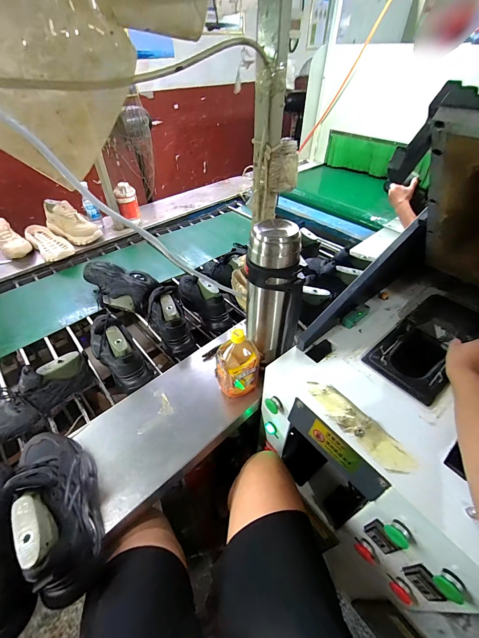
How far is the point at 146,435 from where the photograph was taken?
662 millimetres

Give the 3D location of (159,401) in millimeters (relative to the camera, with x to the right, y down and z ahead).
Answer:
(-207, 215, 725)

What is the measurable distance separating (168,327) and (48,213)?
104.6 centimetres

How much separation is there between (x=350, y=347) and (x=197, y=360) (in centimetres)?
42.3

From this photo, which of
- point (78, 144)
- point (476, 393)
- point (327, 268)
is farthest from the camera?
point (327, 268)

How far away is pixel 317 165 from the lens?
2507mm

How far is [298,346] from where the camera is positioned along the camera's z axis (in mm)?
659

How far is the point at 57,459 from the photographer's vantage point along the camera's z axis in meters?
0.55

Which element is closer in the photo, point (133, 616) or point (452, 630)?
point (133, 616)

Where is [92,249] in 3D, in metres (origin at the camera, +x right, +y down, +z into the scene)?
(-0.716, -0.340, 1.356)

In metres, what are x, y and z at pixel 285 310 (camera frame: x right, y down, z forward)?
(0.105, -0.020, 0.630)

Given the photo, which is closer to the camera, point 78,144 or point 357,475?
point 78,144

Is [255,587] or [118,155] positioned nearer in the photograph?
[255,587]

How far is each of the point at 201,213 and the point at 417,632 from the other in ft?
6.20

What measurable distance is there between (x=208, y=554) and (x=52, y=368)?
31.96 inches

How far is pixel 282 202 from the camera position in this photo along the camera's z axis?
1810 mm

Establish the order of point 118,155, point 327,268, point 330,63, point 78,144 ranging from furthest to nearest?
point 330,63, point 118,155, point 327,268, point 78,144

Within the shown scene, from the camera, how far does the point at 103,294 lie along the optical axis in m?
1.04

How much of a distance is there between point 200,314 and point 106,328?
0.31 metres

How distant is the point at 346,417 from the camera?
0.53 metres

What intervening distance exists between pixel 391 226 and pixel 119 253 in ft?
4.81

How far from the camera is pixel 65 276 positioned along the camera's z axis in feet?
3.86

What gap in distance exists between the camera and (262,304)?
2.100 ft
